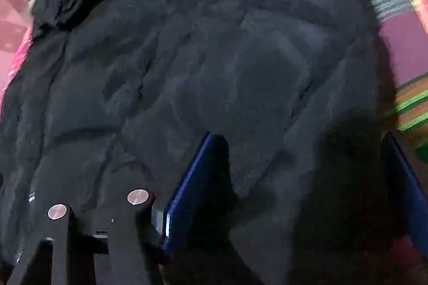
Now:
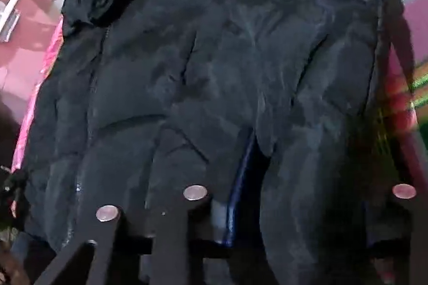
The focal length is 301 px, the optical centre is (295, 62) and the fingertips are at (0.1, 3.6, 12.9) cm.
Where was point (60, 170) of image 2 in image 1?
[16, 177]
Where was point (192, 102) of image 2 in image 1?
[146, 118]
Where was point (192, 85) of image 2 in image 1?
[148, 100]
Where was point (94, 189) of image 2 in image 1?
[46, 200]
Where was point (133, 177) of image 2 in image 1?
[84, 190]
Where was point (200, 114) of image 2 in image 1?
[152, 130]
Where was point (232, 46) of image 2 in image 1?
[188, 59]
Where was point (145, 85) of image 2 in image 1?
[101, 95]
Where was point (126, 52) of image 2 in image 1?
[85, 59]
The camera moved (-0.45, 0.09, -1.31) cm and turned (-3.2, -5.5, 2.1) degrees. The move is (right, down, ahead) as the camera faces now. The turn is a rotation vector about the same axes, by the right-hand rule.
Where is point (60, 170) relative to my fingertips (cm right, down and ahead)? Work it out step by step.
Match in image 1: (16, 177)
Lens distortion: too large to triangulate
Depth by eye: about 20.9 cm
Right of the camera: about -22.8 cm
Down from the camera: about 10.5 cm
Offset = (right, down, depth) - fingertips = (-22.8, 10.5, 20.9) - (0.1, 3.6, 12.9) = (-22.9, 6.9, 8.0) cm
Between the fingers? no
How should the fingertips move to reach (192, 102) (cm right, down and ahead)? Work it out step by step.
Match in image 1: (146, 118)
Lens distortion: too large to triangulate
Depth by eye: about 15.9 cm
Right of the camera: about -5.7 cm
Down from the camera: about 2.2 cm
Offset = (right, down, depth) - fingertips = (-5.7, 2.2, 15.9) - (0.1, 3.6, 12.9) = (-5.8, -1.4, 3.0) cm
Between the fingers? no
